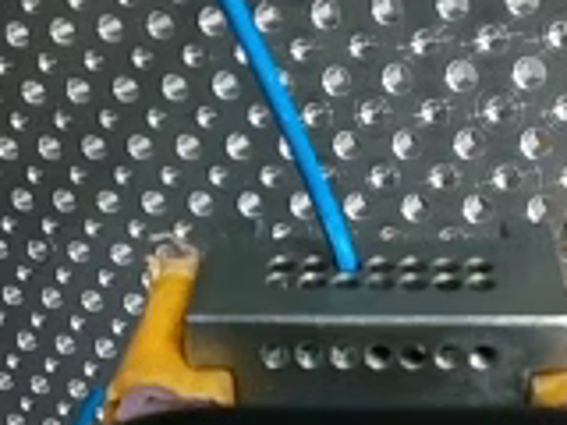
depth of the point at column 65, row 47 relative to the point at column 455, row 207, how much more
Use inches. Digits only.
2.2
What distance separates the point at column 253, row 157 from the camera? Use inches. Digits only.
14.2
Can you tell how far the point at column 551, row 97 is from the camera? Use inches. Digits only.
11.8
